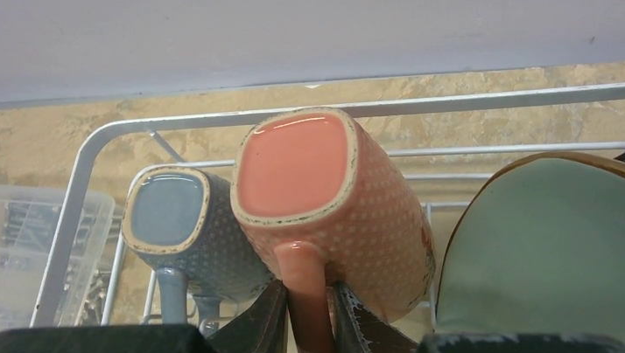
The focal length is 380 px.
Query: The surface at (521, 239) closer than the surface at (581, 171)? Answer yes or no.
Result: No.
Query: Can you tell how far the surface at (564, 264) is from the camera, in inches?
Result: Roughly 4.4 inches.
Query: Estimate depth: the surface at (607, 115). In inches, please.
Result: Roughly 10.2 inches.
